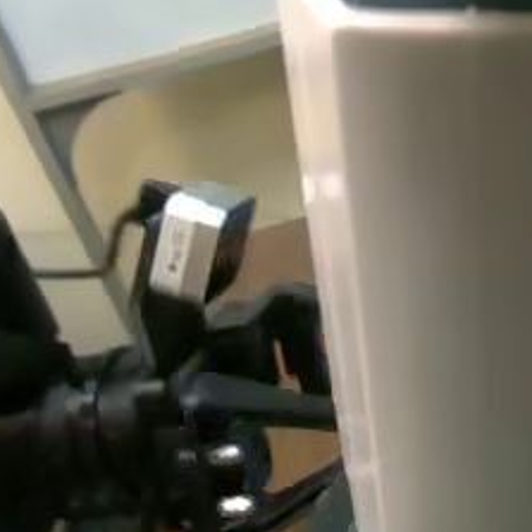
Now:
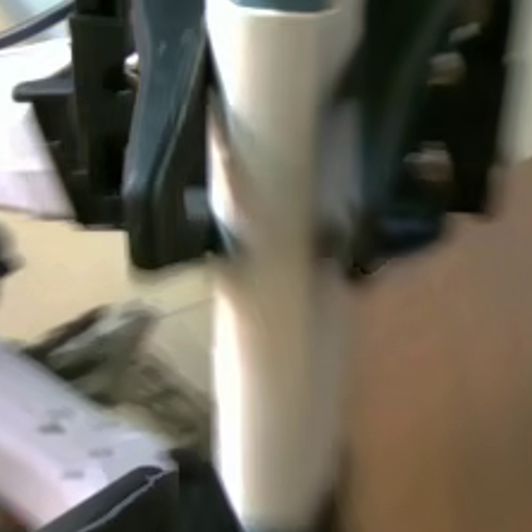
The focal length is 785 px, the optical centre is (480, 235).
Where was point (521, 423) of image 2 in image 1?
hidden
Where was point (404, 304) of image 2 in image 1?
hidden
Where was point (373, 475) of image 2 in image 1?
hidden
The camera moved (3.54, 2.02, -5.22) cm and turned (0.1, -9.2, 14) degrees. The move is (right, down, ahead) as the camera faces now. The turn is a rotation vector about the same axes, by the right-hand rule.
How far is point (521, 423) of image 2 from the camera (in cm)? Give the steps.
Same point in image 1: hidden, so can't triangulate
Estimated depth ≈ 60.1 cm
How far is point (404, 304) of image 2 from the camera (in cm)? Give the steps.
Same point in image 1: hidden, so can't triangulate
Estimated depth ≈ 85.6 cm
